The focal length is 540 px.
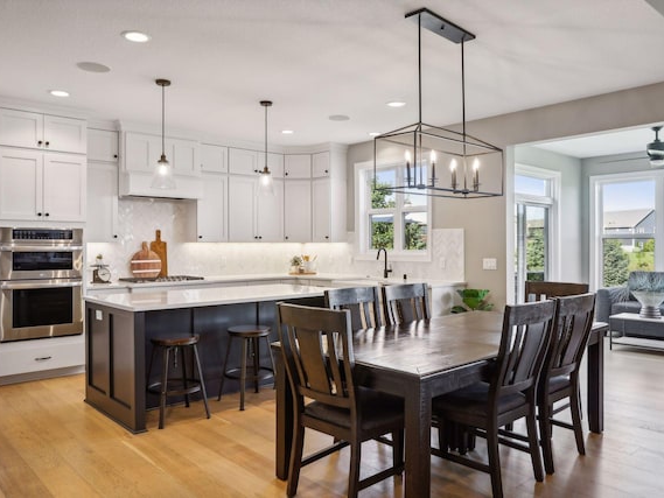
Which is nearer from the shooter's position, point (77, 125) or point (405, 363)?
point (405, 363)

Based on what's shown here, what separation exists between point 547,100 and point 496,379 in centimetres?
340

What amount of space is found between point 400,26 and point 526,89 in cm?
180

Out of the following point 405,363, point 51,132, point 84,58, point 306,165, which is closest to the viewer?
point 405,363

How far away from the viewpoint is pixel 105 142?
5700 mm

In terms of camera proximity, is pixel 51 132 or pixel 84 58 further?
pixel 51 132

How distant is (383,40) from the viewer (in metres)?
3.48

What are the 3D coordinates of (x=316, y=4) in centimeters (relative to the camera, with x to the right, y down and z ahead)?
(-8, -134, 296)

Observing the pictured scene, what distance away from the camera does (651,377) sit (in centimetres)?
491

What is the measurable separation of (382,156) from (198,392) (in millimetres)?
3685

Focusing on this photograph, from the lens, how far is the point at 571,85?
4.47 m

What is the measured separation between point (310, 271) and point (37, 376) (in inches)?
135

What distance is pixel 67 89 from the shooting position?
461 cm

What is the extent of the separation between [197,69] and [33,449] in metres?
2.79

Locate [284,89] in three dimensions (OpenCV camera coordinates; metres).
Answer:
(-0.40, -1.35, 4.58)

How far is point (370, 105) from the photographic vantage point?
5.11 m

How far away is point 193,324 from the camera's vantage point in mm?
4255

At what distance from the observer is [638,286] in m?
7.10

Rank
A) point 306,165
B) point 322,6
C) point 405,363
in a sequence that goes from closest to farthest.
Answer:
point 405,363 → point 322,6 → point 306,165

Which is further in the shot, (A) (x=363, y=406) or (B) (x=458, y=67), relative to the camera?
(B) (x=458, y=67)

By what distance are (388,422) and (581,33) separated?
2.65 meters

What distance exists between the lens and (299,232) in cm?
720

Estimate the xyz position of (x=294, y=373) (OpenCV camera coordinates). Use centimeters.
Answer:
(-18, 60, 261)
